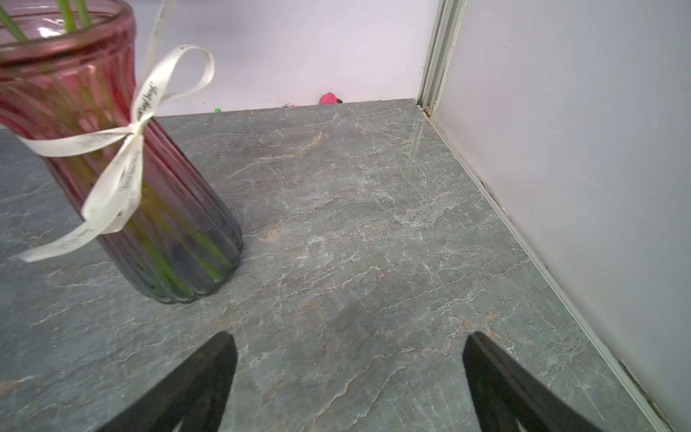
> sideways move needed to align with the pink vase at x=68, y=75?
From here, 126 millimeters to the left.
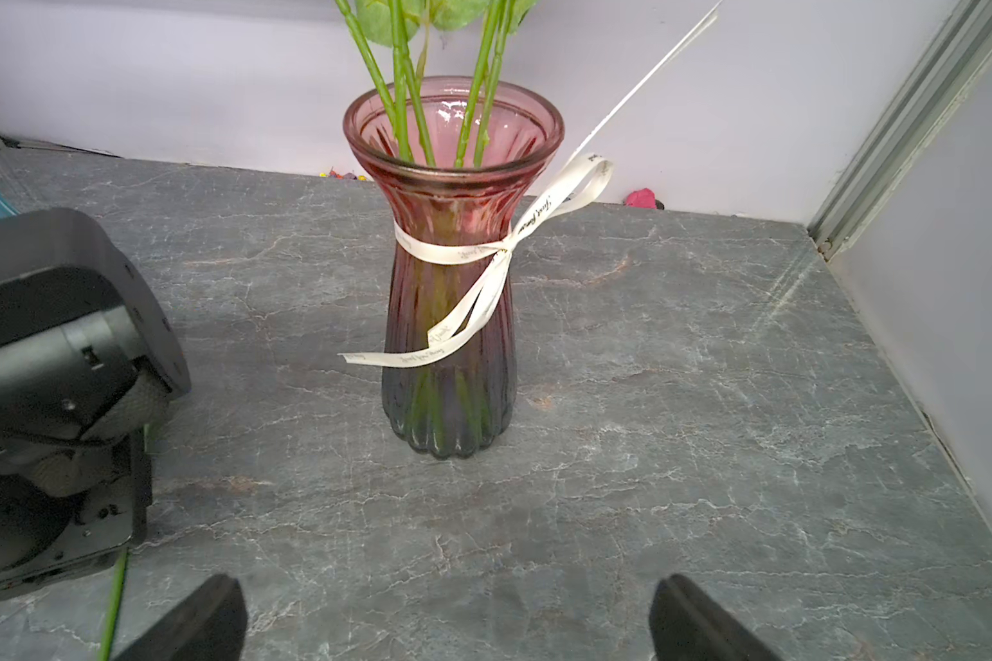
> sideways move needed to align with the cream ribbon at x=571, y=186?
From here, 59 millimeters to the right.
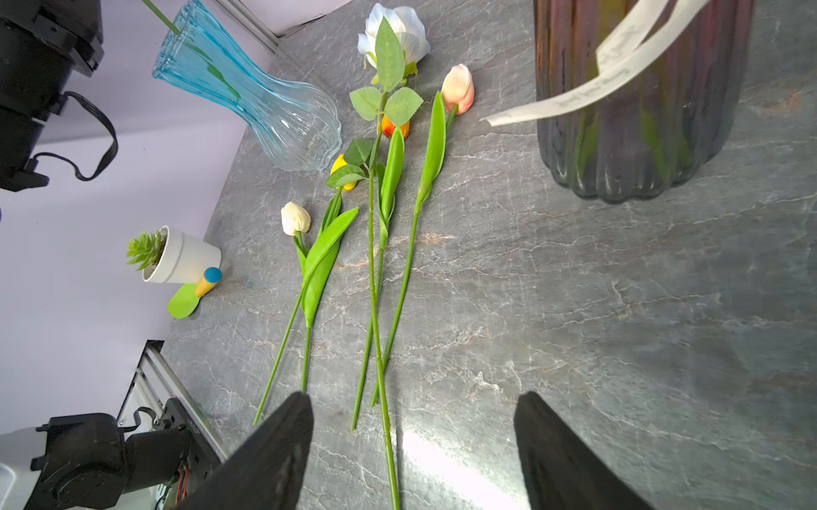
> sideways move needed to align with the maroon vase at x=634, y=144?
From here, 119 millimeters to the right.
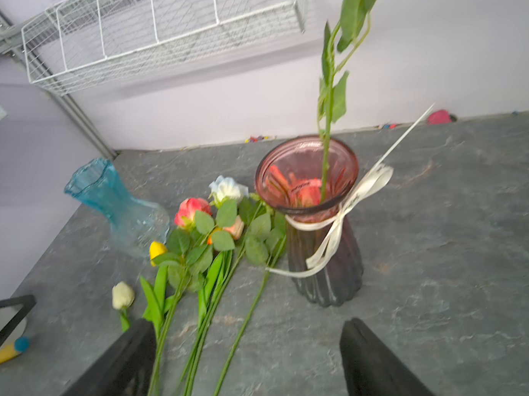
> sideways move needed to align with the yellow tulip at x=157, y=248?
From here, 172 millimeters to the left.
